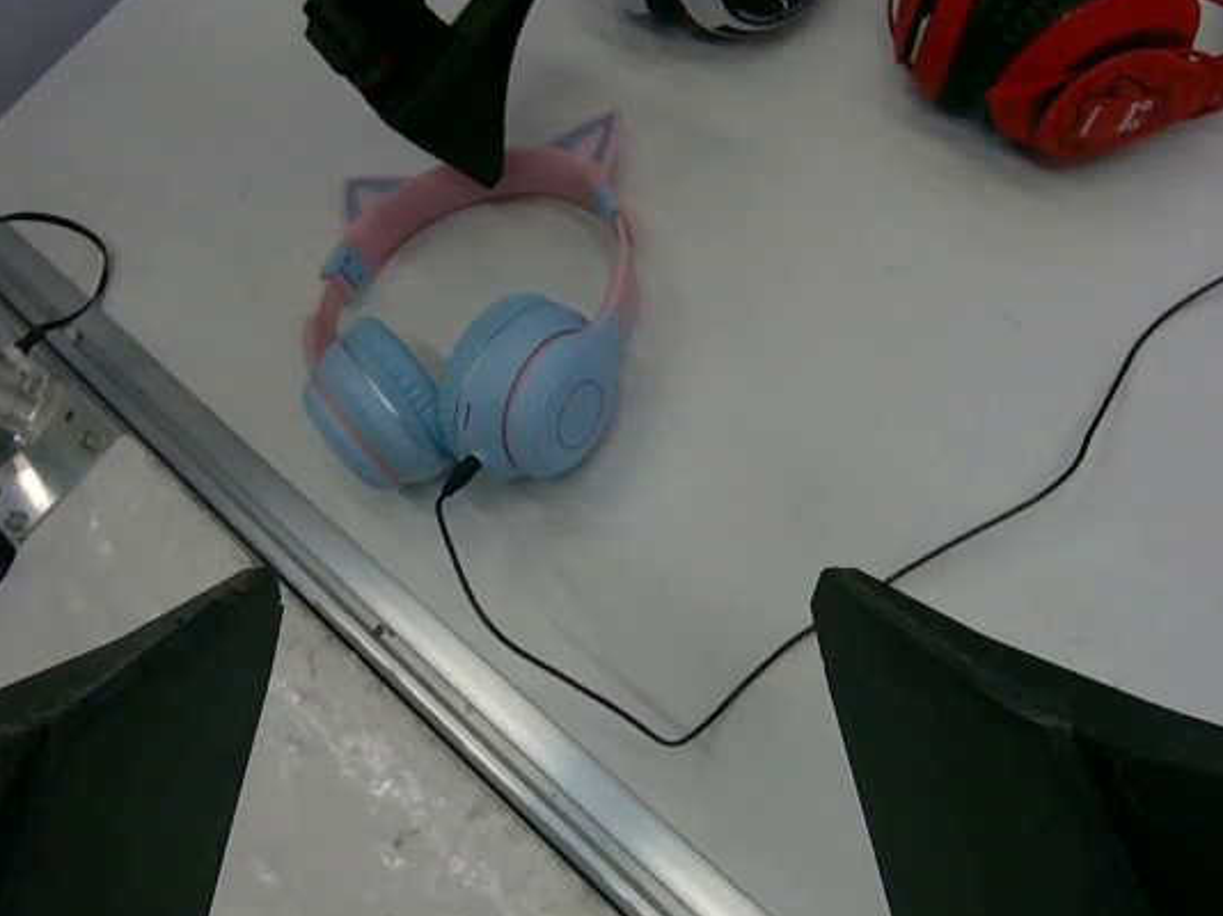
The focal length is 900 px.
(1) What distance is the cat ear at (594, 143) from the camera at, in inches?
Solution: Maybe 20.0 in.
(2) Please work out how wide the earcup at (369, 395) is. (in inches)
Solution: Best guess: 2.1 in.
(3) Tell me how far into the scene the pink headband at (385, 211) sits, measured from the camera. (in inches)
Solution: Close to 20.0 in.
(4) Give an estimate of the overall length of the earcup at (369, 395). (in inches)
Solution: It comes to about 2.9 in.
(5) How far are the pink headband at (385, 211) and the cat ear at (594, 143) from each other, in inches?
Solution: Just about 4.9 in.
